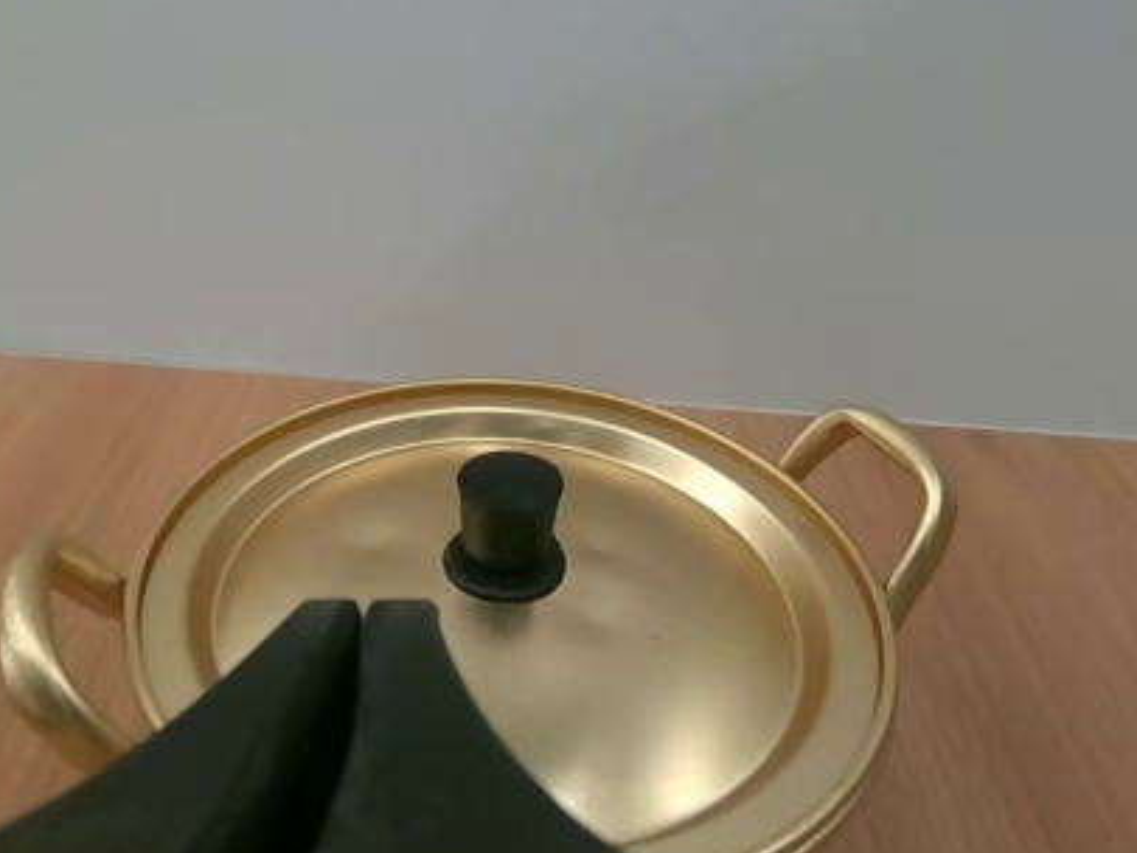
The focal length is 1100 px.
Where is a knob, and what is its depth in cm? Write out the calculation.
Pixel: (509, 517)
Endpoints: (503, 453), (503, 601)
Apparent size = 601 − 453 = 148 px
Real size ≈ 3.0 cm
Depth = focal length × real size / apparent size = 1100 × 3.0 / 148 = 22.3 cm
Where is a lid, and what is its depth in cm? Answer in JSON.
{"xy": [663, 655], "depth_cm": 20.8}
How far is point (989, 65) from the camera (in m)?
0.37
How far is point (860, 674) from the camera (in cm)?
20.8
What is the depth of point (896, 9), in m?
0.36
